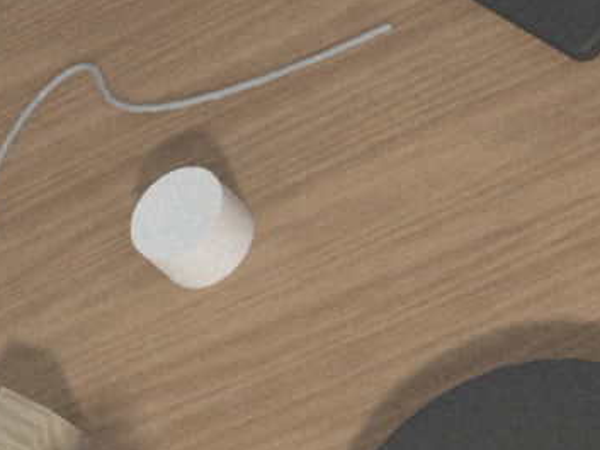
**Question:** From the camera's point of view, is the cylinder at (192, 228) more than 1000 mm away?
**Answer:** nope

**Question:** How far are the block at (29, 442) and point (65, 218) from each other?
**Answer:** 157 mm

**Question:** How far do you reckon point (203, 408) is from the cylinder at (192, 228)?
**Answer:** 87 mm

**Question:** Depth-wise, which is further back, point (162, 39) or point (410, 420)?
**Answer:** point (162, 39)

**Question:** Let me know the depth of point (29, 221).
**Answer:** 944 mm

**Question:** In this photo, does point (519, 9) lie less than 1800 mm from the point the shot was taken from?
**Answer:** yep

